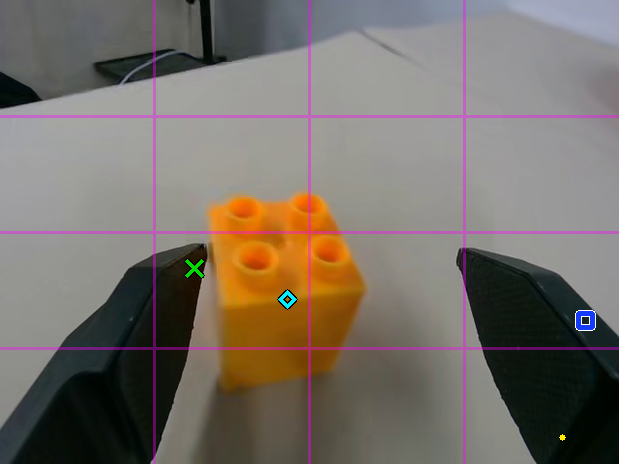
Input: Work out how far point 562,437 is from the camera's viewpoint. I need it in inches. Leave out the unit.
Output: 2.5
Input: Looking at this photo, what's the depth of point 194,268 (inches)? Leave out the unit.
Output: 3.7
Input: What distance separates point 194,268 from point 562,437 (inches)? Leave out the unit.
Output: 3.2
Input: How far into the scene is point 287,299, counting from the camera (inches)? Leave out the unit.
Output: 3.3
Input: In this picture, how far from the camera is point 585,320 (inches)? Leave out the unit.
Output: 2.5
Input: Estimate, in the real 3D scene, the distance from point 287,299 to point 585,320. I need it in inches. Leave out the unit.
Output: 2.2
